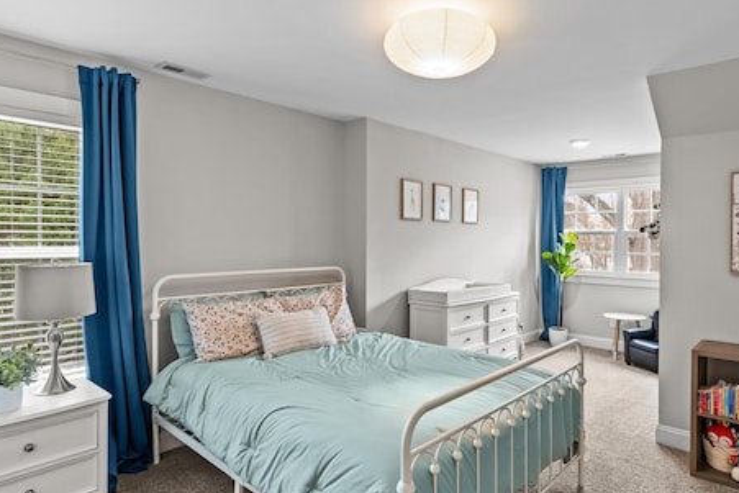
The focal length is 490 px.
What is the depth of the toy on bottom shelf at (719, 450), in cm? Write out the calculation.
Endpoints: (715, 421), (724, 473)
Real size ≈ 31.6 cm
Size in the image = sqrt((724 - 715)^2 + (473 - 421)^2) = 53 px
Depth = focal length * real size / size in the image = 490 * 31.6 / 53 = 292.2 cm
